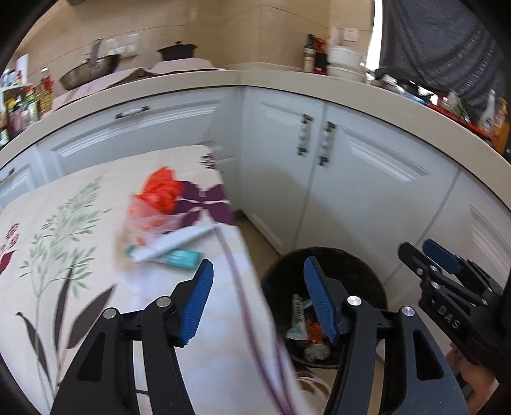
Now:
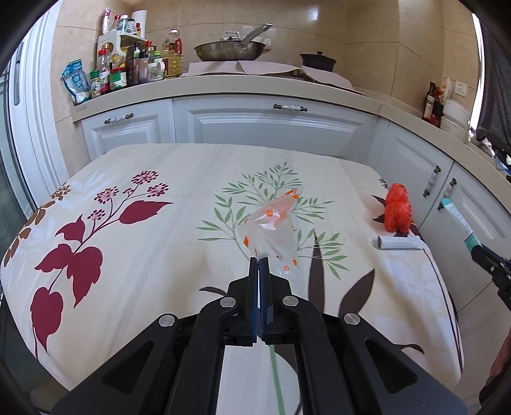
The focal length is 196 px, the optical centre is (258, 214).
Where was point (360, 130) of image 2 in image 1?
[221, 107]
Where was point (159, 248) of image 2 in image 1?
out of view
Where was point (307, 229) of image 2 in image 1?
[72, 250]
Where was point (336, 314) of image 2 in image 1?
[67, 336]
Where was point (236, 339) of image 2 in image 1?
on the gripper
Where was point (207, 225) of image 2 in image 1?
[24, 264]
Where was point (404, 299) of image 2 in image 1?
hidden
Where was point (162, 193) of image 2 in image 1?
[15, 242]
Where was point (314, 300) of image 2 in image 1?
[56, 320]
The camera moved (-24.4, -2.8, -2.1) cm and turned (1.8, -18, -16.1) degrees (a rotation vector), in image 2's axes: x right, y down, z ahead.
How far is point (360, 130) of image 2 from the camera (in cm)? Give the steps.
In image 1: (221, 107)
Lens distortion: too large to triangulate
Estimated depth ≈ 68.7 cm
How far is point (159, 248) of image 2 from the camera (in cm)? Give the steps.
In image 1: out of view, so can't triangulate
Estimated depth ≈ 20.6 cm
